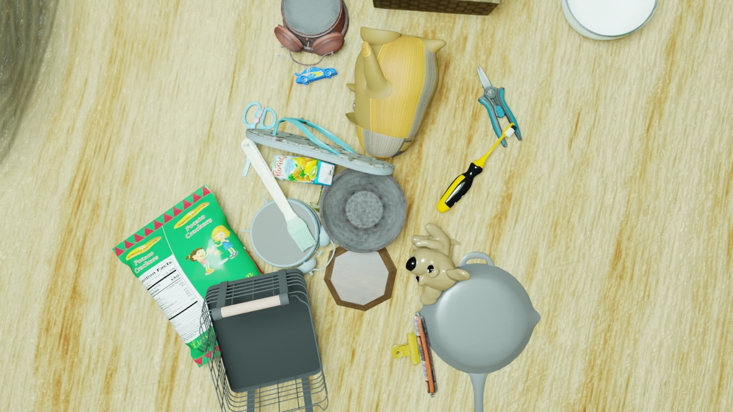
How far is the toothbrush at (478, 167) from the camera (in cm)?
91.0
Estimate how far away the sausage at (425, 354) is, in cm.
91.5
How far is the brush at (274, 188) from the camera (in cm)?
89.1
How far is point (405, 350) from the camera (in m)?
0.90
